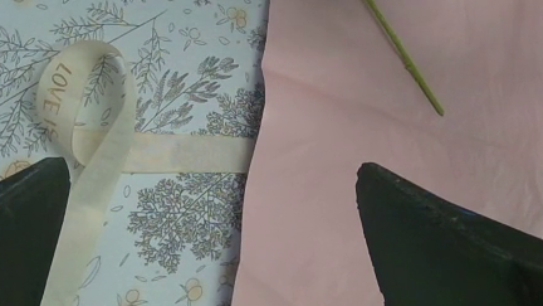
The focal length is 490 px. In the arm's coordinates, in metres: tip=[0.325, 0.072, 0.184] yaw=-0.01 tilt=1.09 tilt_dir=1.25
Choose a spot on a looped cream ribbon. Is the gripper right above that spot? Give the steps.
Looped cream ribbon: at (112, 151)
Where the gripper would land: (77, 174)
Error right in the picture ~ 0.019 m
Error up in the picture ~ 0.013 m
Picture right, in the arm's axes = (cos(yaw), sin(yaw)) = (cos(-0.01), sin(-0.01)) = (1.000, -0.010)
Picture up, in the arm's axes = (-sin(yaw), cos(yaw)) = (0.010, 1.000)
Move = error right * picture right + error up * picture up = 0.019 * (1.000, -0.010) + 0.013 * (0.010, 1.000) = (0.019, 0.013) m
New position = tip + move = (0.325, 0.072) + (0.019, 0.013) = (0.344, 0.085) m
Distance to move = sqrt(0.019**2 + 0.013**2) = 0.023 m
Lined up (within 0.02 m)? 0.023 >= 0.02, so no
